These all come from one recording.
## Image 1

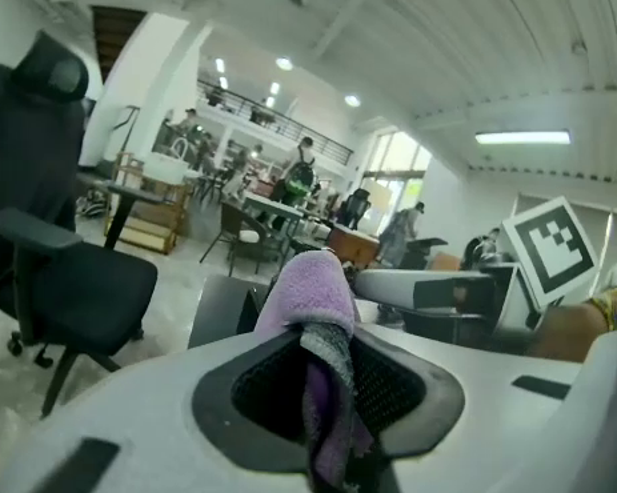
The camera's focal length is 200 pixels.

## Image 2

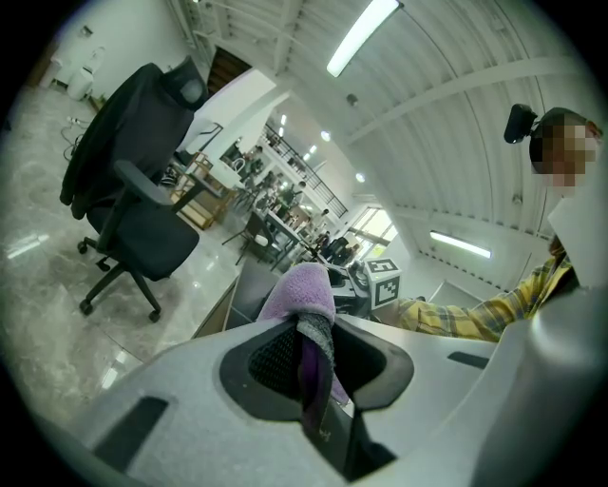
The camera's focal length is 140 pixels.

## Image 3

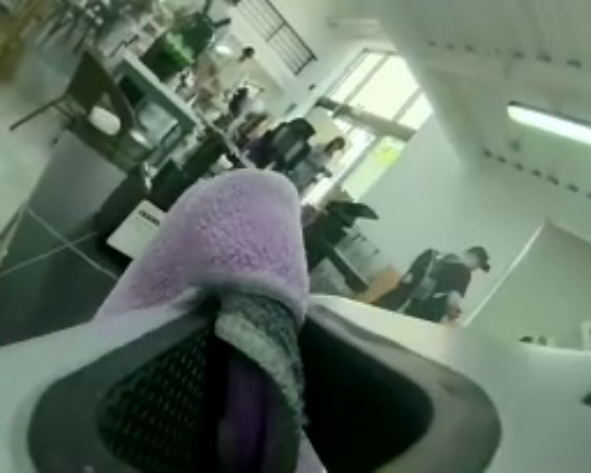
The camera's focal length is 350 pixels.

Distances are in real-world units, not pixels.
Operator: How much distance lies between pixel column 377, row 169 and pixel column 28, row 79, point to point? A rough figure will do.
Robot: About 4.8 m
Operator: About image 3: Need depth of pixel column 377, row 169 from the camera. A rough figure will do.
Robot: About 5.4 m
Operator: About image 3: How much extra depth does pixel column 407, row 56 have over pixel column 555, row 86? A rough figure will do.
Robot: About 0.8 m
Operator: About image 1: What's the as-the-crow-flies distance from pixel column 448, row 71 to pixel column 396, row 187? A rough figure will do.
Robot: About 4.0 m
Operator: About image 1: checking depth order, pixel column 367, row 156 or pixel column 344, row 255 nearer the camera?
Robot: Pixel column 344, row 255
